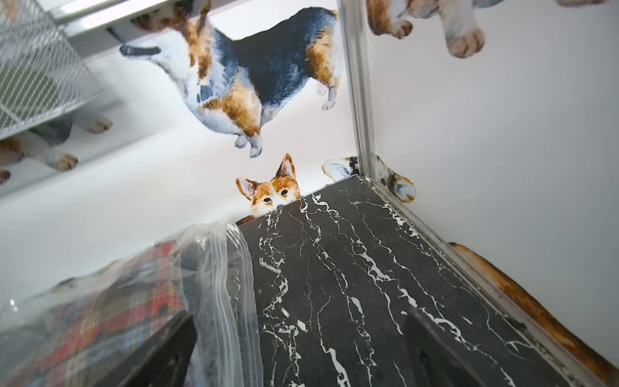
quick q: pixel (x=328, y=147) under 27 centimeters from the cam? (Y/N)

N.

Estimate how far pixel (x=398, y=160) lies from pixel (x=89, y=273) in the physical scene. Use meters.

0.772

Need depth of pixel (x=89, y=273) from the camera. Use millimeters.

536

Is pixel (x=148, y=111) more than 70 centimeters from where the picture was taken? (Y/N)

N.

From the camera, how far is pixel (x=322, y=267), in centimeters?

37.7

